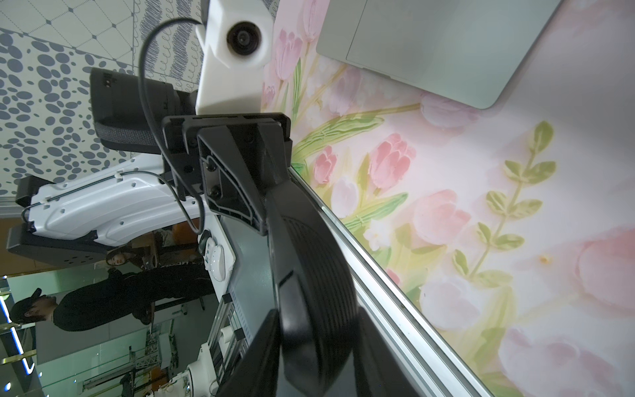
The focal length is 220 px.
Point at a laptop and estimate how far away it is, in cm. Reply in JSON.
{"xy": [453, 47], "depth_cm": 24.5}
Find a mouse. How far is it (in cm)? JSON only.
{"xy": [217, 258], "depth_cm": 74.9}
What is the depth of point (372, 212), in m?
0.338
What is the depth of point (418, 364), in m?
0.292
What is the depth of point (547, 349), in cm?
20.3
